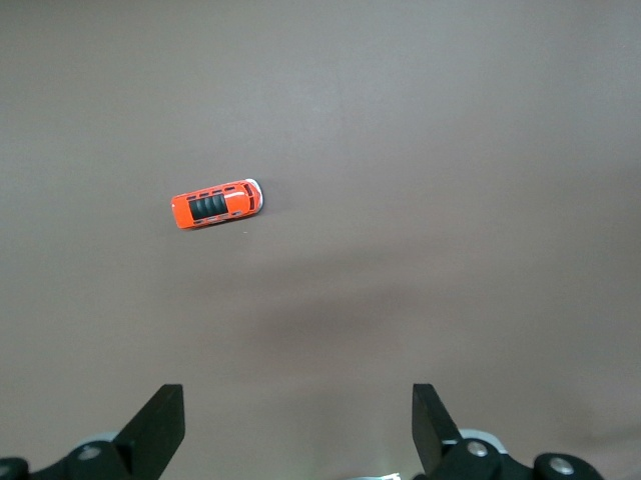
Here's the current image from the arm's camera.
Is the bus seen at [217, 205] more in the foreground than pixel [375, 360]?
Options: No | Yes
Yes
Report the depth value at pixel [581, 274].
Options: 0.613 metres | 1.249 metres
0.613 metres
What's the z-distance of pixel [331, 39] from the camera?
Options: 0.545 metres | 0.990 metres
0.545 metres
Quick check: how far is the bus seen at [217, 205] from pixel [93, 197]?
Options: 0.205 metres | 0.135 metres
0.205 metres
Tell me how far into the scene pixel [32, 215] sits, measured from the camera.
Options: 0.586 metres | 0.267 metres
0.586 metres
Between pixel [581, 274] and pixel [375, 360], how far is it?
Options: 0.357 metres | 0.642 metres
0.357 metres
camera to pixel [0, 210] distance pls
Options: 0.584 metres | 0.364 metres | 0.938 metres
0.584 metres
